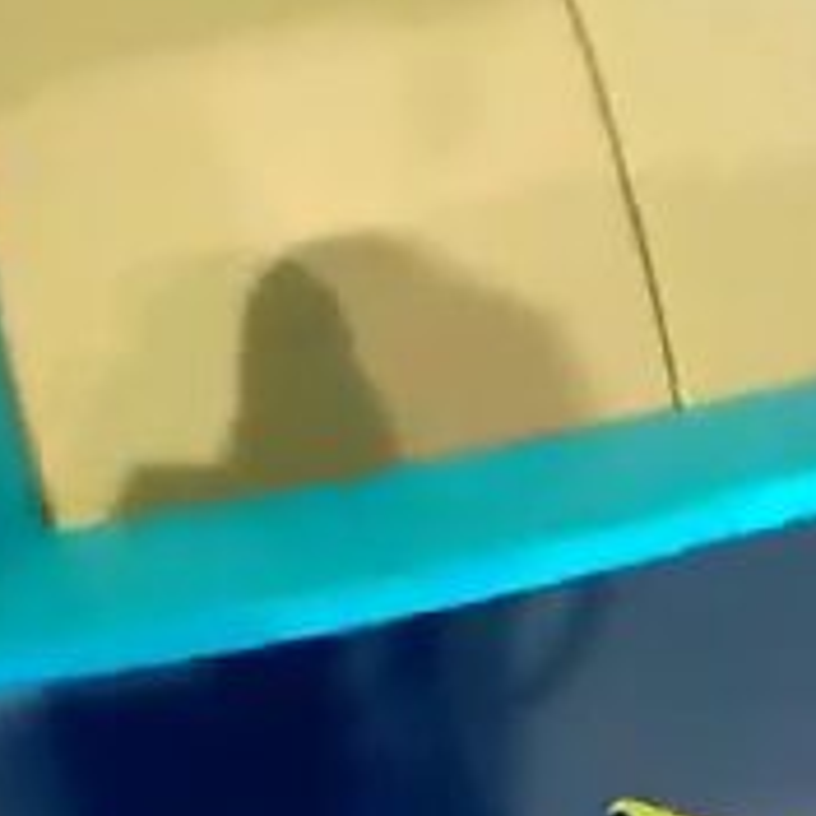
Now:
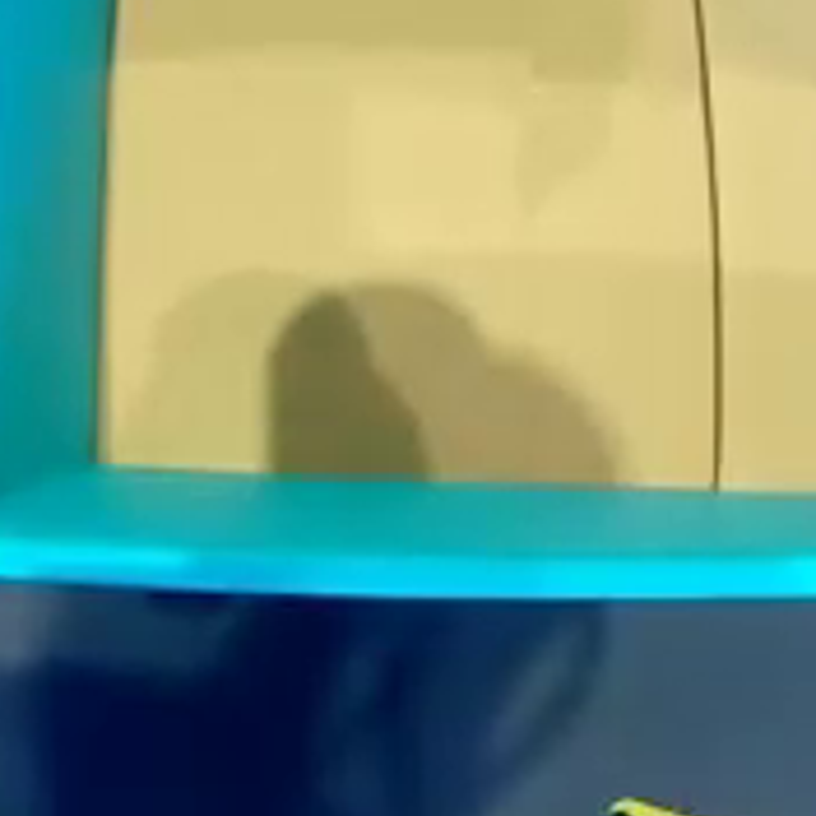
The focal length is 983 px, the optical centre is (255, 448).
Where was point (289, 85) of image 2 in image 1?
[143, 101]
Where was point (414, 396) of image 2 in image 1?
[344, 382]
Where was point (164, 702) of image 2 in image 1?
[174, 742]
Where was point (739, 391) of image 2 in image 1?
[675, 294]
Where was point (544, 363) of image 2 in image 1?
[468, 316]
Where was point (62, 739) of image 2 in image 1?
[86, 801]
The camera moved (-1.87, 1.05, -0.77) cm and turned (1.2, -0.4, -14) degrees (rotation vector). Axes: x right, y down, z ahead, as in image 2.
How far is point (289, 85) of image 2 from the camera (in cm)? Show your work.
Same point in image 1: (143, 101)
Lens distortion: too large to triangulate
Depth by eye ≈ 31.6 cm
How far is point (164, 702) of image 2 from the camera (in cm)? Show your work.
Same point in image 1: (174, 742)
Lens distortion: too large to triangulate
Depth by eye ≈ 33.2 cm
